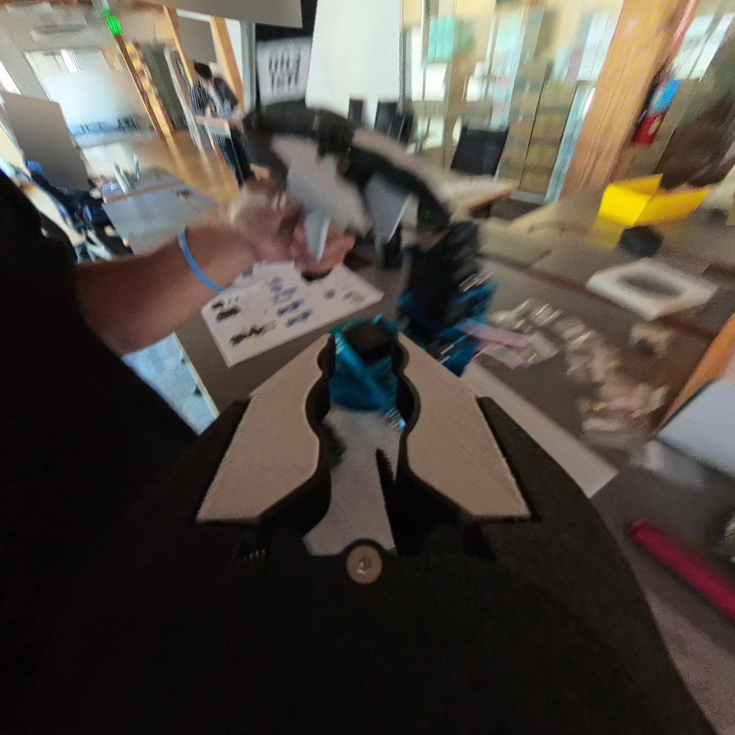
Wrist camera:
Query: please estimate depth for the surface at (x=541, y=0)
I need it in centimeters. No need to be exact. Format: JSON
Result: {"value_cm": 308}
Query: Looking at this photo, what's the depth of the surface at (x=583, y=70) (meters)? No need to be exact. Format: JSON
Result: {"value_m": 3.08}
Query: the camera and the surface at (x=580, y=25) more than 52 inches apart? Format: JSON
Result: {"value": true}
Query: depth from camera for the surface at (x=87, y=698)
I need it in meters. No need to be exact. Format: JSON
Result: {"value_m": 0.04}
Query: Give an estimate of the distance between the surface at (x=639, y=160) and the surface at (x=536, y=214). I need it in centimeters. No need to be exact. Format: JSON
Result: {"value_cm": 265}
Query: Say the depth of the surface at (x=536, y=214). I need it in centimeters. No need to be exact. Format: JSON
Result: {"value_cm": 147}
